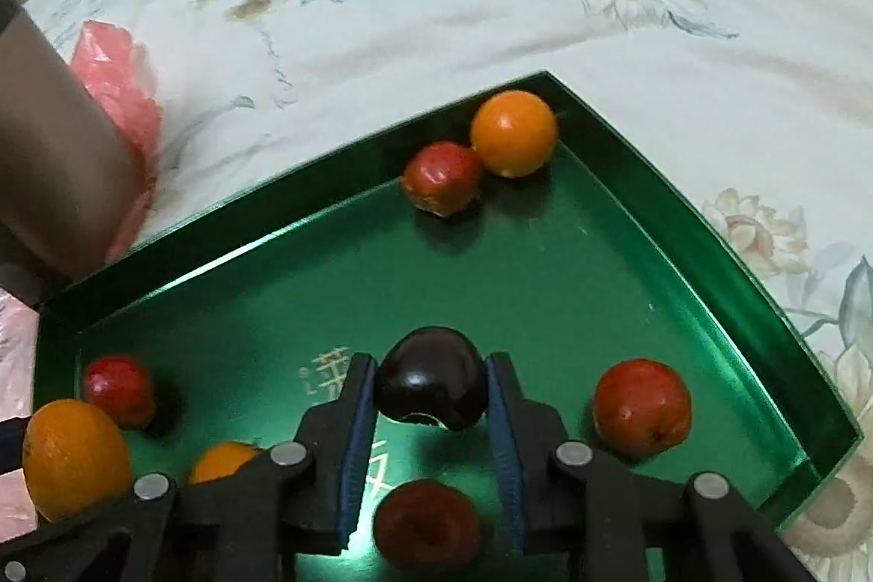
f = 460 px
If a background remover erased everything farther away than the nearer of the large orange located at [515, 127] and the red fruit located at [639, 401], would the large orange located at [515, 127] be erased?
Yes
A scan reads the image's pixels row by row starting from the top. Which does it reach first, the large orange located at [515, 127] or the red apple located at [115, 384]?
The large orange
